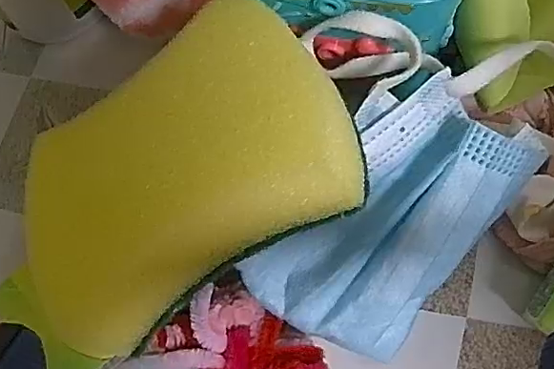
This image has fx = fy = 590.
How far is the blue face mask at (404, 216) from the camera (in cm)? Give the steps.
Actual size ≈ 9.0 cm
Endpoints: (356, 351), (455, 78)
Size in the image = √((455 - 356)² + (351 - 78)²) = 290 px
Depth = focal length × actual size / size in the image = 590 × 9.0 / 290 = 18.3 cm
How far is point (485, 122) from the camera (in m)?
0.197
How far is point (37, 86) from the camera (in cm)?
24.4
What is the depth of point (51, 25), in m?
0.235
